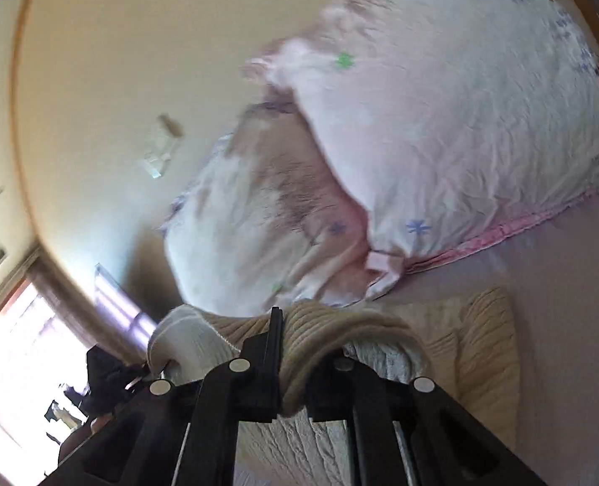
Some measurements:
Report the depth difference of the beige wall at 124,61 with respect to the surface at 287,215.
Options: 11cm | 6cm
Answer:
6cm
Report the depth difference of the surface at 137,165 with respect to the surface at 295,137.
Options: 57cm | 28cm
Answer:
28cm
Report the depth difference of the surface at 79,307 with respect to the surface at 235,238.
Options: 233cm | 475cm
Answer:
233cm
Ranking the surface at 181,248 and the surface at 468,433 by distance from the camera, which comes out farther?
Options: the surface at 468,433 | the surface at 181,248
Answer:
the surface at 181,248
